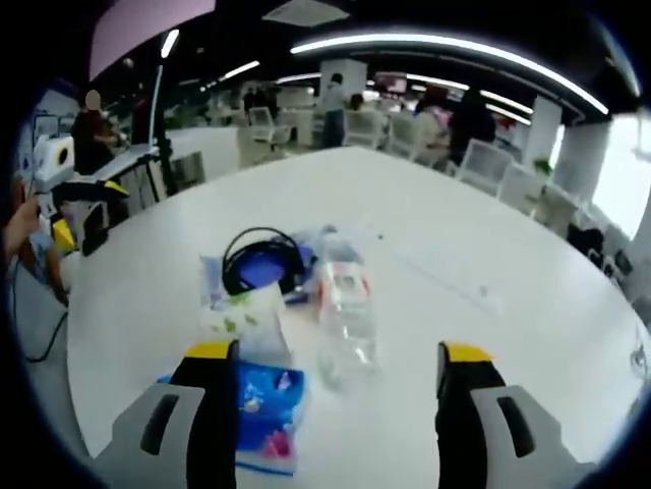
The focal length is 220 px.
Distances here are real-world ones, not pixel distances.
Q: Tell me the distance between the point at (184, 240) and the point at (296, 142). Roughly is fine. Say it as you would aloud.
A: Four thousand two hundred forty-five millimetres.
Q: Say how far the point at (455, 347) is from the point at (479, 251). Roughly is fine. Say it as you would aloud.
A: Three hundred fifty-one millimetres.
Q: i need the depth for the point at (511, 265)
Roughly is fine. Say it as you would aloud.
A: Three hundred twenty-seven millimetres.
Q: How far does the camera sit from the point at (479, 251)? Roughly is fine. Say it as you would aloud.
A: Three hundred fifty-six millimetres.
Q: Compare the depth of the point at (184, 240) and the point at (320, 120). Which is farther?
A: The point at (320, 120).
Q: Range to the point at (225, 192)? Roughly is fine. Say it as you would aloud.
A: Four hundred eighty-four millimetres.
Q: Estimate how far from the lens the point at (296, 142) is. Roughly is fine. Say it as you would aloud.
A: Three thousand nine hundred forty-five millimetres.
